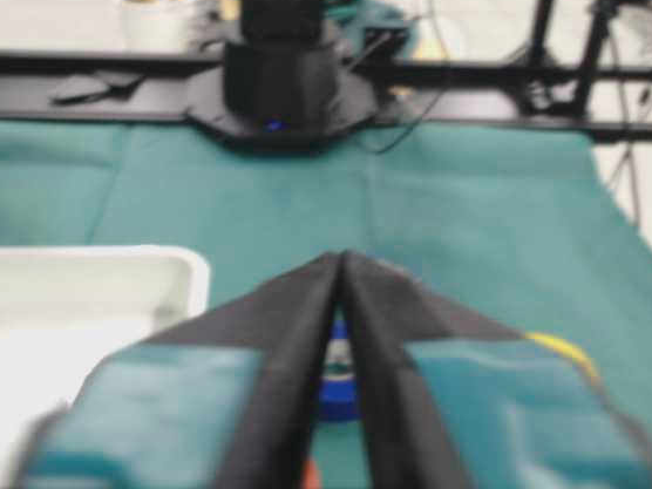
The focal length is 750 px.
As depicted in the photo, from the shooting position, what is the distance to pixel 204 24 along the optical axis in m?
2.968

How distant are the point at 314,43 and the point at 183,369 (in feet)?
2.329

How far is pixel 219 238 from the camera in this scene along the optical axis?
0.628m

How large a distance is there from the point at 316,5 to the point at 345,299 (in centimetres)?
63.4

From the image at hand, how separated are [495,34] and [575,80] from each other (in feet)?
7.422

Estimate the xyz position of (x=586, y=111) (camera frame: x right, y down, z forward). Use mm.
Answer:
(303, -154, 869)

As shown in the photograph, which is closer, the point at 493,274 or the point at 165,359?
the point at 165,359

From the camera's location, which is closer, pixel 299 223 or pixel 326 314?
pixel 326 314

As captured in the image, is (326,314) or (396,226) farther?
(396,226)

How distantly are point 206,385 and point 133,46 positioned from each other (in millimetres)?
2697

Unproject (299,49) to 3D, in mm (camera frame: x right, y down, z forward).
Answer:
(-26, -195, 745)

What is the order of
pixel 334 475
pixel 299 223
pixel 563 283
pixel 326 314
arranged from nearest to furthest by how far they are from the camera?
1. pixel 326 314
2. pixel 334 475
3. pixel 563 283
4. pixel 299 223

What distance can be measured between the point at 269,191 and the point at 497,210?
21.1 centimetres

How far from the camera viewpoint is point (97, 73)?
0.891 metres

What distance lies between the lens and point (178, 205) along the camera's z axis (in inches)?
26.27

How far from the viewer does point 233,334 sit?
106 mm

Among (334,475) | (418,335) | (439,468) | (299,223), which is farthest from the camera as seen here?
(299,223)

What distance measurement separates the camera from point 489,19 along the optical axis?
322.1 centimetres

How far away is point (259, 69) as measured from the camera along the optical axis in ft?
2.450

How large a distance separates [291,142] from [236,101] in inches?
3.17

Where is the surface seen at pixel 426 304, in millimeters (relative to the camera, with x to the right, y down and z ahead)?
(16, 10, 121)

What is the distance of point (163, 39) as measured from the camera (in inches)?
101.33

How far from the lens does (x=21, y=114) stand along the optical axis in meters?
0.798
